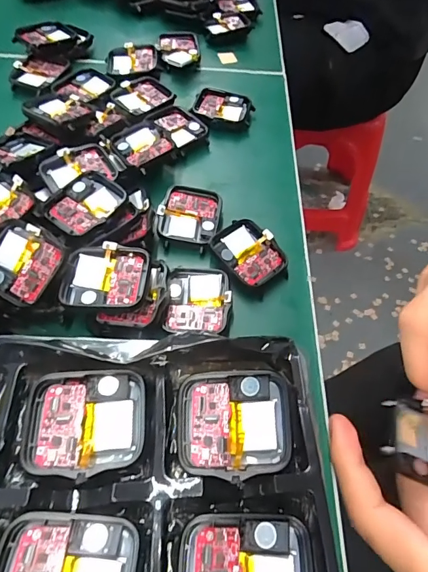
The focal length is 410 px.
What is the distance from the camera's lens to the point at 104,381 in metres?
0.17

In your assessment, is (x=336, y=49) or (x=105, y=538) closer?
(x=105, y=538)

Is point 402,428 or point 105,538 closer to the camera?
point 105,538

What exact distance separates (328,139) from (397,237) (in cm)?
43.3

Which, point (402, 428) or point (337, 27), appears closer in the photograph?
point (402, 428)

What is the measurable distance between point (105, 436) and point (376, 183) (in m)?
1.61

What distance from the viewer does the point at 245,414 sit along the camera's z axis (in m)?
0.16

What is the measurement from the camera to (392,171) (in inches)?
60.17

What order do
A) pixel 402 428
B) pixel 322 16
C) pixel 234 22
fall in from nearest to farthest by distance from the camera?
pixel 402 428, pixel 234 22, pixel 322 16

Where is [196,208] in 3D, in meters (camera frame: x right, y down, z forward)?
(-0.009, -0.051, 0.267)

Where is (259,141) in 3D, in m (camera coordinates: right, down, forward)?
(0.038, -0.115, 0.321)

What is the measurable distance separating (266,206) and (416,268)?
3.265 ft

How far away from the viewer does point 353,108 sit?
72.8 cm

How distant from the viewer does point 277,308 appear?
0.783 ft

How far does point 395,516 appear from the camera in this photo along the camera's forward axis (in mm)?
168

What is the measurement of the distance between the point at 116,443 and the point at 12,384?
4.6 centimetres

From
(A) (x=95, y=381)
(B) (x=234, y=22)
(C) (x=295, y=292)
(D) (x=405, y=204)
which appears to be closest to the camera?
(A) (x=95, y=381)

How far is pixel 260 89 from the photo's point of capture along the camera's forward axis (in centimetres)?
35.5

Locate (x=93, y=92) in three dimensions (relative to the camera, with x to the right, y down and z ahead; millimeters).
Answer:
(-93, -155, 332)

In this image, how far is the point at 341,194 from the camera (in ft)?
4.10

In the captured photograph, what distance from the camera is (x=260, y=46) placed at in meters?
0.39

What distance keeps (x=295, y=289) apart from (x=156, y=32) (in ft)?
1.06

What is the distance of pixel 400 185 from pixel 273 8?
1.32m
